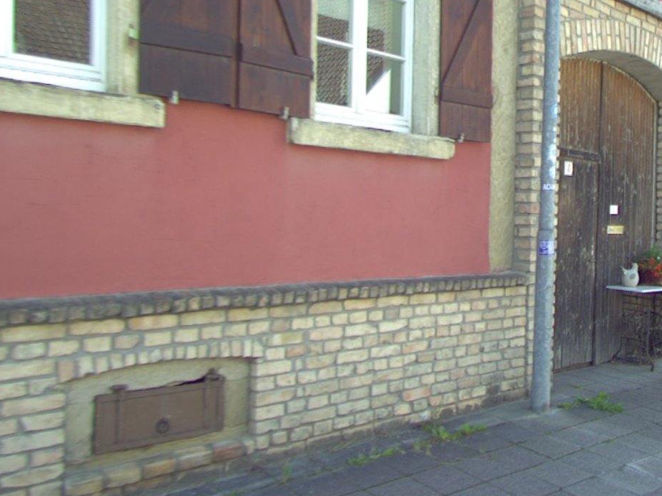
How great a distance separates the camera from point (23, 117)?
3.34 meters

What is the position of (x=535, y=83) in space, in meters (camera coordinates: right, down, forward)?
(1.58, -1.23, 5.35)

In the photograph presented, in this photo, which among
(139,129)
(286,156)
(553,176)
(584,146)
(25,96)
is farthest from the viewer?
(584,146)

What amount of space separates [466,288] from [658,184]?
3.60m

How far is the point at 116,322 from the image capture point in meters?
3.51

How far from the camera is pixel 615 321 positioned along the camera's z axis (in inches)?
270

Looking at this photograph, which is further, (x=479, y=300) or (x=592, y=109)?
(x=592, y=109)

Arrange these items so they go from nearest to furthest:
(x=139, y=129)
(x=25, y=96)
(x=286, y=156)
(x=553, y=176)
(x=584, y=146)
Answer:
(x=25, y=96), (x=139, y=129), (x=286, y=156), (x=553, y=176), (x=584, y=146)

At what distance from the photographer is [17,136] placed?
3328 millimetres

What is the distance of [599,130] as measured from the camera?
6565 millimetres

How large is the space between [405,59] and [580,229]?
262 cm

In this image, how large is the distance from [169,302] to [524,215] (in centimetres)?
300

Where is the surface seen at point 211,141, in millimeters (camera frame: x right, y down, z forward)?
(-623, -546, 3904)

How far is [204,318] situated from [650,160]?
5425mm

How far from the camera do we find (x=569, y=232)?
6367 millimetres

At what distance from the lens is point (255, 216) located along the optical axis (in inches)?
160

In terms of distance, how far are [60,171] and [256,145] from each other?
103 centimetres

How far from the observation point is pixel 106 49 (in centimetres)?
374

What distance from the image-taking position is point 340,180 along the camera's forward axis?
14.5 ft

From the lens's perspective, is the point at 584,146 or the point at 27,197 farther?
the point at 584,146

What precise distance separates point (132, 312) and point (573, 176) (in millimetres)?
4343

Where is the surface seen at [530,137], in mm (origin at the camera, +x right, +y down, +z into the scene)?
(1556, -831, 5386)

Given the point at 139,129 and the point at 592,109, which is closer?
the point at 139,129
